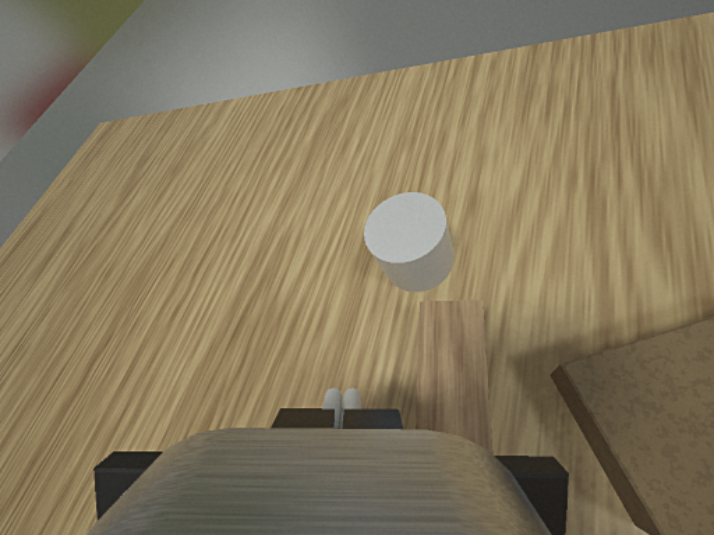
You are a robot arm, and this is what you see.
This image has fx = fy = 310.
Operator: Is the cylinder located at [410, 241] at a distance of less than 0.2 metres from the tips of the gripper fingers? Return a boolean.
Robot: true
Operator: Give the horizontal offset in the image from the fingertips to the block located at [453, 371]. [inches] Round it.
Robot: right 2 inches
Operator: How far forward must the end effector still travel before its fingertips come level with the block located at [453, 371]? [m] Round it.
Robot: 0.02 metres
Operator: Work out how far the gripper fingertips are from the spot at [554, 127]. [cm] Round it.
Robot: 20 centimetres
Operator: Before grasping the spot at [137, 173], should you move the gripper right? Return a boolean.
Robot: false
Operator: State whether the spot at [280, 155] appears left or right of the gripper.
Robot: left
